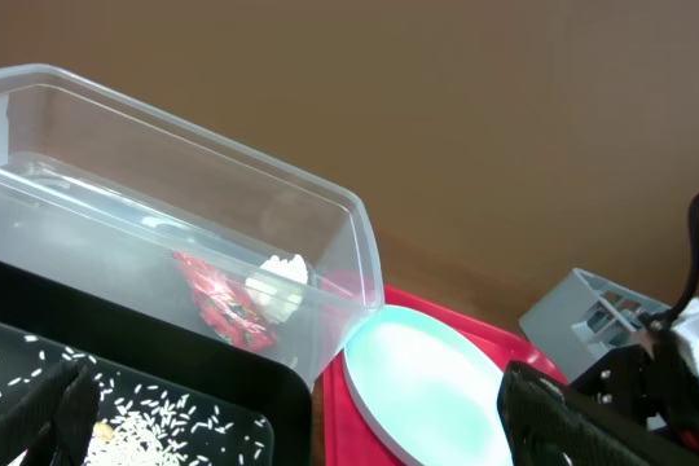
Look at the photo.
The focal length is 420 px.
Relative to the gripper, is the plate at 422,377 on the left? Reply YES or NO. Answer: NO.
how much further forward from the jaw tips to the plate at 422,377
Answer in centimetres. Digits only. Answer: 21.5
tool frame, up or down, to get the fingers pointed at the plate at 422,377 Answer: down
